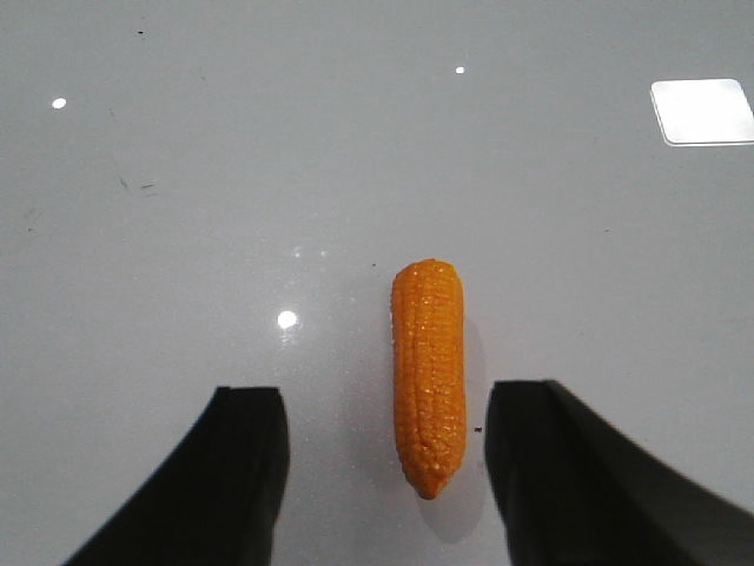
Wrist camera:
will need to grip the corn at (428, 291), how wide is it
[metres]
My estimate is 0.037 m.

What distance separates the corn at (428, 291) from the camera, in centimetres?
Maybe 33.3 cm.

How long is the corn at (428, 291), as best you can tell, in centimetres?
Best guess, 13.2 cm.

